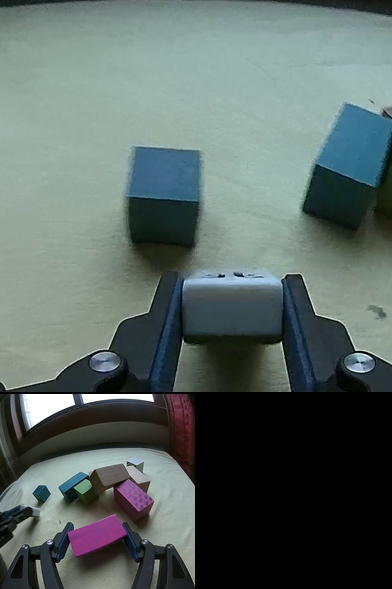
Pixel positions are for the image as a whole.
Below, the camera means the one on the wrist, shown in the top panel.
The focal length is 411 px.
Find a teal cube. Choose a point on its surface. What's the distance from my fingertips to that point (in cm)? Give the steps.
Where the fingertips would meet: at (228, 284), depth ~ 13.1 cm
Teal cube: at (163, 204), depth ~ 15.3 cm
Forward = object depth - fingertip depth = 15.3 - 13.1 = 2.2 cm
Right of the fingertips ~ -2.4 cm
Down from the fingertips ~ -2.5 cm
Distance = sqrt(forward**2 + right**2 + down**2) = sqrt(2.2**2 + (-2.4)**2 + (-2.5)**2) = 4.1 cm
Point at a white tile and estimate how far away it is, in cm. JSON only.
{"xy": [232, 311], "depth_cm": 10.9}
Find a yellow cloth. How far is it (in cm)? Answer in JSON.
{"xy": [70, 100], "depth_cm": 24.5}
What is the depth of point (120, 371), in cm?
7.3
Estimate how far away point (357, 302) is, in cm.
16.2
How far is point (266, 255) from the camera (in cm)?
17.7
